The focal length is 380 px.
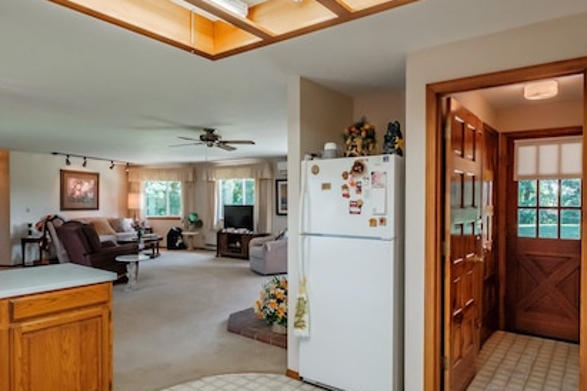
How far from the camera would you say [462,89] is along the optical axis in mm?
2216

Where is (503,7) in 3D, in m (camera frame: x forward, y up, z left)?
(1.81, 0.92, -1.03)

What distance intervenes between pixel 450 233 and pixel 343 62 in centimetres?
134

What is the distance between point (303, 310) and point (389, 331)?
2.21 ft

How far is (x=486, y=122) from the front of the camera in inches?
131

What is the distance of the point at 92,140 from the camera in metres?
6.56

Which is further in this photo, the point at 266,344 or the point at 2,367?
the point at 266,344

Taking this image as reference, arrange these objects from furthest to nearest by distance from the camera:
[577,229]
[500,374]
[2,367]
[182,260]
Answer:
[182,260], [577,229], [500,374], [2,367]

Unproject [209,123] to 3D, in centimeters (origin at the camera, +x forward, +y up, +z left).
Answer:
(501, 92, 105)

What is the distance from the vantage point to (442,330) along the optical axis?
7.65 feet

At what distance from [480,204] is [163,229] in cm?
926

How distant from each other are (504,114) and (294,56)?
2.41 meters

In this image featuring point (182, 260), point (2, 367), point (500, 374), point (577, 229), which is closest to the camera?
point (2, 367)

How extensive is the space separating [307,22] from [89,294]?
204cm

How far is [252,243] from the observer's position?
7346 millimetres

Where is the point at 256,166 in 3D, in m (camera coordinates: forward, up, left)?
(9.16, 0.69, 0.84)

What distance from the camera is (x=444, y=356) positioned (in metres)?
2.32

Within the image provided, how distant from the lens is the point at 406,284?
2383 millimetres

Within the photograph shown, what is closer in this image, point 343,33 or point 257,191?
point 343,33

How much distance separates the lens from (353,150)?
108 inches

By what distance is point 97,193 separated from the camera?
9.59 metres

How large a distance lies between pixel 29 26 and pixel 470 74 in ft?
8.10
